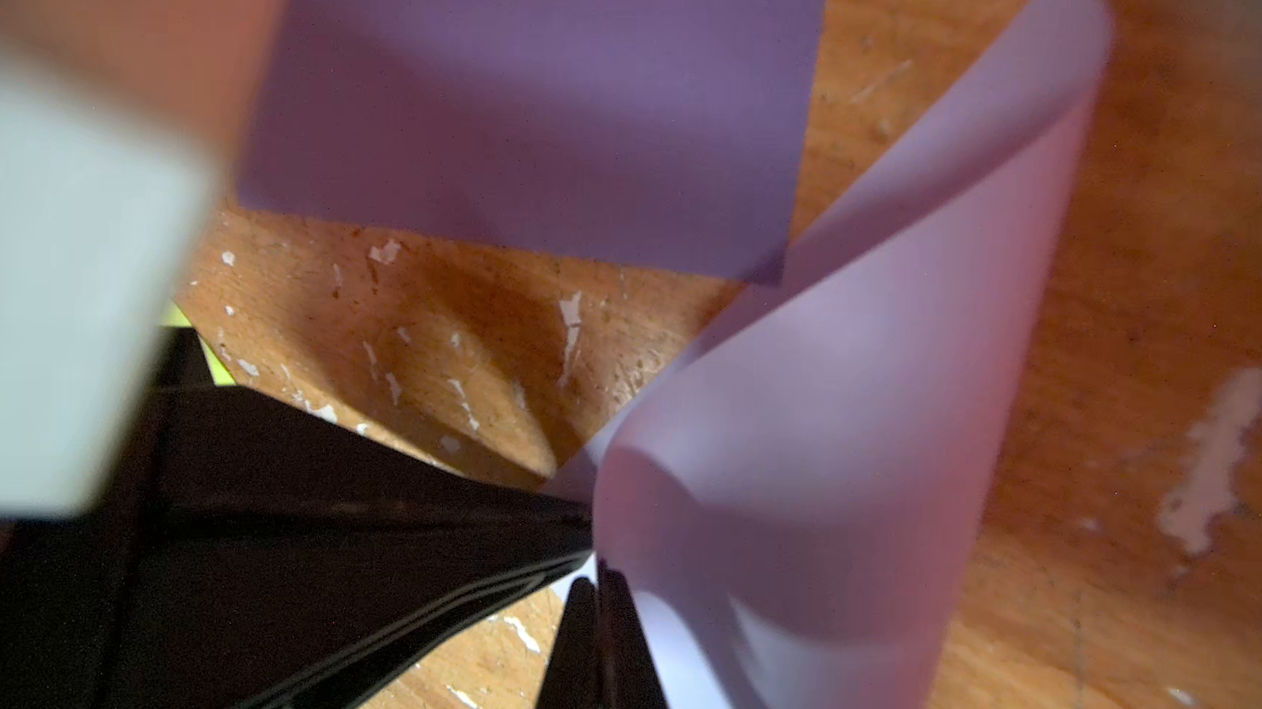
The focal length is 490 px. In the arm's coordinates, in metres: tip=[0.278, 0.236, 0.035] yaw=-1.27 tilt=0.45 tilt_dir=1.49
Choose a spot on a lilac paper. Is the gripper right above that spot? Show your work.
Lilac paper: pixel (542, 74)
Spot straight below the gripper: (628, 552)
Gap right in the picture ≈ -0.023 m
Gap up in the picture ≈ 0.091 m
Picture right, in the arm's axes = (cos(yaw), sin(yaw)) = (cos(-1.27), sin(-1.27)) = (0.296, -0.955)
Picture up, in the arm's axes = (-sin(yaw), cos(yaw)) = (0.955, 0.296)
Move = gap right × picture right + gap up × picture up = -0.023 × (0.296, -0.955) + 0.091 × (0.955, 0.296) = (0.080, 0.049) m
Goal = tip + move = (0.278, 0.236) + (0.080, 0.049) = (0.358, 0.285) m
Distance to move = √(0.080² + 0.049²) = 0.094 m
Lined up (within 0.02 m)? 0.094 ≥ 0.02, so no
